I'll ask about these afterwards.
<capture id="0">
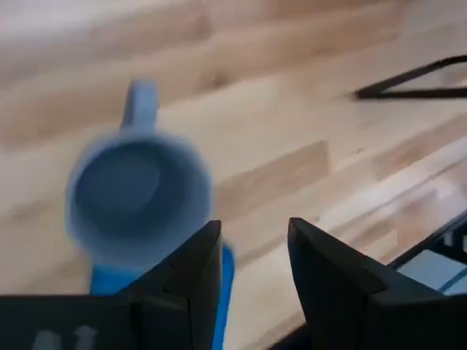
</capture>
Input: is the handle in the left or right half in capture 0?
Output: left
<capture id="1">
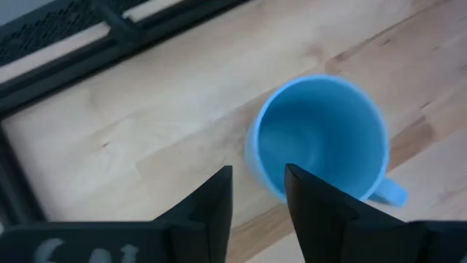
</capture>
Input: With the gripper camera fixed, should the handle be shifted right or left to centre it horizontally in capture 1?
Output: left
